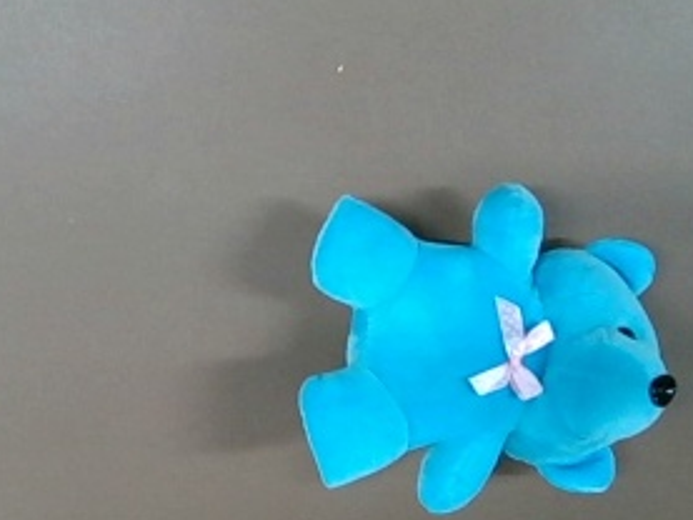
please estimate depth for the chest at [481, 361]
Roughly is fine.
The chest at [481, 361] is at a depth of 52 centimetres.
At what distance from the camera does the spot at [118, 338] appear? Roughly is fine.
The depth of the spot at [118, 338] is 54 centimetres.
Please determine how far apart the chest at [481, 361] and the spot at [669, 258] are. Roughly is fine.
From the chest at [481, 361] to the spot at [669, 258] it is 13 centimetres.
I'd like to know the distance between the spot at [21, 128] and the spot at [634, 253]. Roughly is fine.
The vector from the spot at [21, 128] to the spot at [634, 253] has a length of 34 centimetres.
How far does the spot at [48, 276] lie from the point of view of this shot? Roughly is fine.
In this image, the depth of the spot at [48, 276] is roughly 53 centimetres.
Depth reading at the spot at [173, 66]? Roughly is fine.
From where the picture was taken, the spot at [173, 66] is about 52 centimetres away.
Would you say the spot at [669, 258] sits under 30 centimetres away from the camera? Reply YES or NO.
NO
